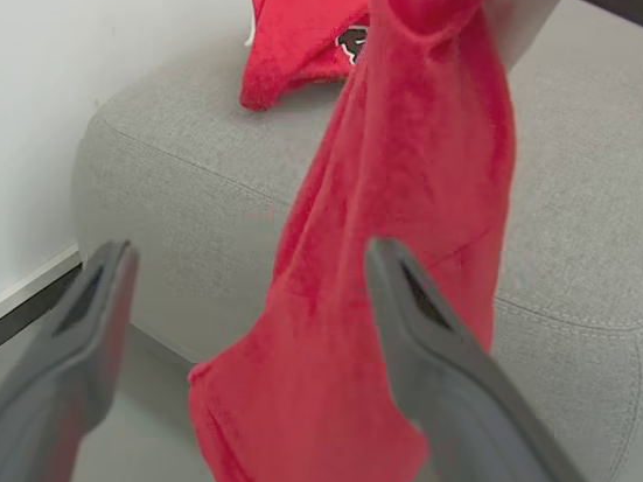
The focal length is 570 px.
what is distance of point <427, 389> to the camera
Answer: Around 3.3 inches
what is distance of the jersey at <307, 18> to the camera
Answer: Around 19.8 inches
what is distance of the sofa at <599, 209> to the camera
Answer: Around 17.5 inches
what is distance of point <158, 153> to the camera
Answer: Around 20.6 inches
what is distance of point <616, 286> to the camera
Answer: Around 15.7 inches
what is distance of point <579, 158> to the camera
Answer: Around 19.3 inches
